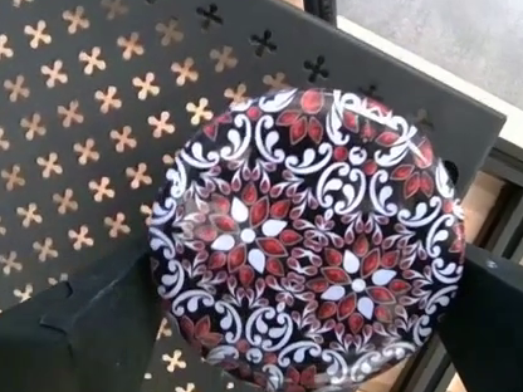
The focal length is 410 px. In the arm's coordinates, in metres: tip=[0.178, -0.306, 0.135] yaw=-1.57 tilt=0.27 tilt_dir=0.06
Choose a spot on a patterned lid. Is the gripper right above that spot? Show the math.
Patterned lid: pixel (307, 238)
Where the gripper would land: (300, 243)
Error right in the picture ≈ -0.001 m
Error up in the picture ≈ 0.009 m
Picture right, in the arm's axes = (cos(yaw), sin(yaw)) = (cos(-1.57), sin(-1.57)) = (0.001, -1.000)
Picture up, in the arm's axes = (-sin(yaw), cos(yaw)) = (1.000, 0.001)
Move = error right × picture right + error up × picture up = -0.001 × (0.001, -1.000) + 0.009 × (1.000, 0.001) = (0.009, 0.001) m
Target = tip + move = (0.178, -0.306) + (0.009, 0.001) = (0.187, -0.305) m
Distance to move = √(0.009² + 0.001²) = 0.009 m
Lined up (within 0.02 m)? 0.009 < 0.02, so yes
